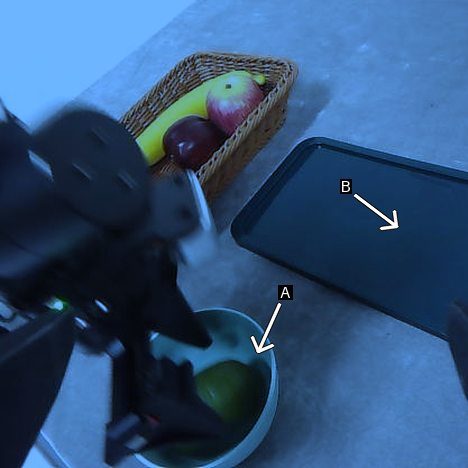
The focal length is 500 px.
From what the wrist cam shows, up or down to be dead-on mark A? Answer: down
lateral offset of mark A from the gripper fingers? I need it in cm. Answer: 0.2cm to the left
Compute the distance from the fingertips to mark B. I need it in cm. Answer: 36.5cm
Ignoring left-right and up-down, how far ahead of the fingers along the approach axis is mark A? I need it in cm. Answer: 21.8cm
